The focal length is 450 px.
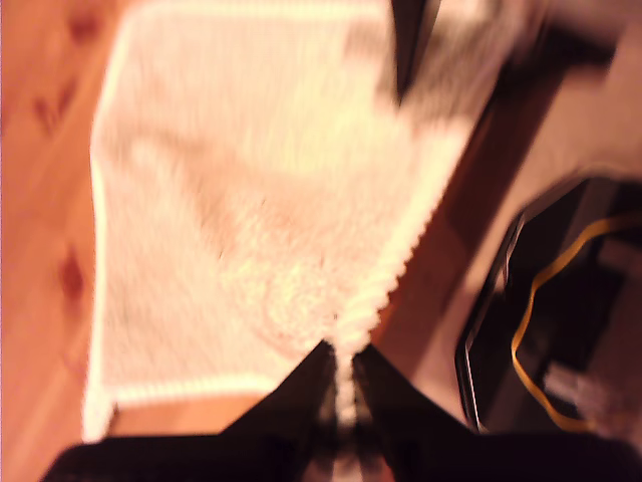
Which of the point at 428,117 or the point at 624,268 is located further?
the point at 624,268

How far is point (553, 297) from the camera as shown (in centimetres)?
81.0

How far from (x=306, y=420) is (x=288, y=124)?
8.05 inches

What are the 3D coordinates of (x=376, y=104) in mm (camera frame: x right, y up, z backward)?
(24, 77, -239)

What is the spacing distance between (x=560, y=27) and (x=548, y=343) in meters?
0.726

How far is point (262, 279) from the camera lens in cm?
22.2

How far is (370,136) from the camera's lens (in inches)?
9.28

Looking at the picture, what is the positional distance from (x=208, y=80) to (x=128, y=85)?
2.61 inches

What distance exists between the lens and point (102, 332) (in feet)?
0.956

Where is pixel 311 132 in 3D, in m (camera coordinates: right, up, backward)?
(-0.011, 0.066, -0.252)

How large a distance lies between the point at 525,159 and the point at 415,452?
0.985m

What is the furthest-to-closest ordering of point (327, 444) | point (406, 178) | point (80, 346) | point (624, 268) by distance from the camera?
point (624, 268) > point (80, 346) > point (406, 178) > point (327, 444)

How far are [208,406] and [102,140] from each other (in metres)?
0.195

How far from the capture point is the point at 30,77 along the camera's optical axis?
0.345 metres

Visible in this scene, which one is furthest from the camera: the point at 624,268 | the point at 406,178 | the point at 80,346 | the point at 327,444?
the point at 624,268

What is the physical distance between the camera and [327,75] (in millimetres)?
261

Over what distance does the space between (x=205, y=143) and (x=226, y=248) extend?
6.7cm

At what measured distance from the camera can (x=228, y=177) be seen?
24.9 cm

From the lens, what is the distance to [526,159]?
3.088 feet

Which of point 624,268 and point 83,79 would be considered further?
point 624,268

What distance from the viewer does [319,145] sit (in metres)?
0.247

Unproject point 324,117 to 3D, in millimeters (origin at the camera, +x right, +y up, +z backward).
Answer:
(-4, 74, -253)
